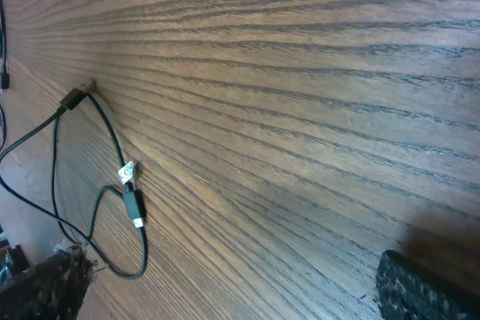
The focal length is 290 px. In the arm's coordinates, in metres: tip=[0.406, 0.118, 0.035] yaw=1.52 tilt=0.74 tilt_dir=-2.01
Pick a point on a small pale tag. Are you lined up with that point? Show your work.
Small pale tag: pixel (125, 173)
Where the gripper would land if lowered vertically: (302, 223)
Gap right in the image ≈ -0.141 m
Gap up in the image ≈ 0.003 m
Image right, in the arm's axes = (cos(yaw), sin(yaw)) = (cos(1.52), sin(1.52)) = (0.051, 0.999)
Image up, in the arm's axes = (-sin(yaw), cos(yaw)) = (-0.999, 0.051)
Move = gap right · image right + gap up · image up = -0.141 · (0.051, 0.999) + 0.003 · (-0.999, 0.051) = (-0.010, -0.141) m
New position = tip + move = (0.406, 0.118) + (-0.010, -0.141) = (0.396, -0.023) m
Length of the move = √((-0.010)² + (-0.141)²) = 0.141 m
Lined up (within 0.02 m)? 0.141 ≥ 0.02, so no
